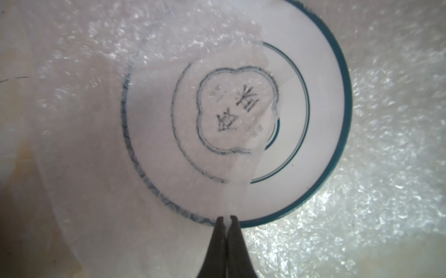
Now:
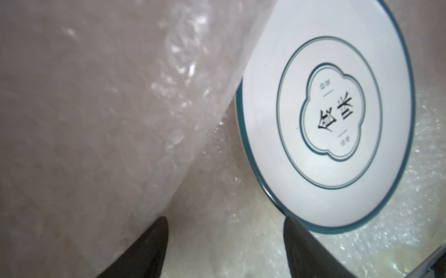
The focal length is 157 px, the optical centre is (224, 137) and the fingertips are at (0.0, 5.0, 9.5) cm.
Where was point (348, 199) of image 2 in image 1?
[275, 188]
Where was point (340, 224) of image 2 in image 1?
[264, 215]
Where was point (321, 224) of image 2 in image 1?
[244, 219]
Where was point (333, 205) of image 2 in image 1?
[256, 198]
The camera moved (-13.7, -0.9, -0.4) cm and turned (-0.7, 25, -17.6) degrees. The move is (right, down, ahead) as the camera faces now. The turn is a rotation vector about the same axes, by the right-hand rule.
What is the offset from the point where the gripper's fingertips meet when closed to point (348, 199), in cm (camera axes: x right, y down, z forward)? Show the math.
In image 1: (275, 188)
Lens distortion: small
Corrected for the turn = (275, 188) rotated by (0.7, -25, 17.6) degrees = (189, 187)
Shift in x = 189 - 348 = -159 px
Pixels from centre = 189 - 224 = -35 px
Depth = (focal length * move right - pixels from centre * move ahead) / shift = (157 * (-13.7) - (-35) * (-0.4)) / (-159) = (-2150.9 - 14) / (-159) = -2164.9 / (-159) = 13.6 cm
Right of the camera: about 10.8 cm
Down from the camera: about 5.1 cm
From the fingertips = (right, down, depth) - fingertips = (10.8, 5.1, 13.6) - (0.0, 5.0, 9.5) = (10.8, 0.1, 4.1) cm
If I closed now, would that point be between the fingertips? no
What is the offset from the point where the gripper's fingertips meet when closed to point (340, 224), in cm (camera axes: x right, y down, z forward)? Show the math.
In image 1: (264, 215)
Lens distortion: small
Corrected for the turn = (264, 215) rotated by (0.7, -25, 17.6) degrees = (170, 212)
Shift in x = 170 - 340 = -170 px
Pixels from centre = 170 - 224 = -54 px
Depth = (focal length * move right - pixels from centre * move ahead) / shift = (157 * (-13.7) - (-54) * (-0.4)) / (-170) = (-2150.9 - 21.6) / (-170) = -2172.5 / (-170) = 12.8 cm
Right of the camera: about 9.5 cm
Down from the camera: about 6.7 cm
From the fingertips = (right, down, depth) - fingertips = (9.5, 6.7, 12.8) - (0.0, 5.0, 9.5) = (9.5, 1.7, 3.3) cm
If I closed now, would that point be between the fingertips? no
